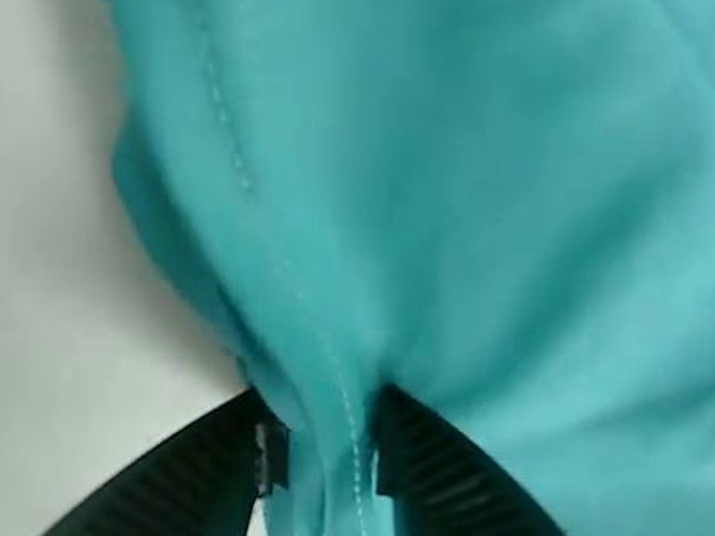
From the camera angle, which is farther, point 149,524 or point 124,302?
point 124,302

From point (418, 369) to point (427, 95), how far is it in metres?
0.049

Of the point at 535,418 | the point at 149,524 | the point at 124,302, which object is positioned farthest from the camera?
the point at 535,418

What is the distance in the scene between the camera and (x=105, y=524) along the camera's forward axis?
90 mm

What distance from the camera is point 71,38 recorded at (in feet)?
0.321

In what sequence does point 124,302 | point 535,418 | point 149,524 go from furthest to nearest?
point 535,418 > point 124,302 > point 149,524

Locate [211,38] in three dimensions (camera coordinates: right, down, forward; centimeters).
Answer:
(-2.0, -3.2, 10.1)

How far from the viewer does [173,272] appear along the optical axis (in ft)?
0.365

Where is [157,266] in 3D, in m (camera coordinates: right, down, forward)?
(-0.031, 0.000, 0.111)

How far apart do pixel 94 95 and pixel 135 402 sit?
5.1cm

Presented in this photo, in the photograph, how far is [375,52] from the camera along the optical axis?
10.6 cm

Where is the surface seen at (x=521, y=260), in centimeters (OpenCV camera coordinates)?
(2.8, -0.1, 12.4)

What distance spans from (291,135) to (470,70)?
1.12 inches

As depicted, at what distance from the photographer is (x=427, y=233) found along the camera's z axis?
0.397 feet

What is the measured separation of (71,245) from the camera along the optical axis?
10.9 cm

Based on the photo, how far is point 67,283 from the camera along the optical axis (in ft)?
0.365

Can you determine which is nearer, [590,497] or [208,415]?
[208,415]

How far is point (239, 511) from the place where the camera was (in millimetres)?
105

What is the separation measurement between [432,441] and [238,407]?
3.3 centimetres

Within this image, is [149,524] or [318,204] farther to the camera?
[318,204]

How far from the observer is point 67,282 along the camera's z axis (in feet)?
0.364

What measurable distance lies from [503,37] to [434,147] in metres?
0.019
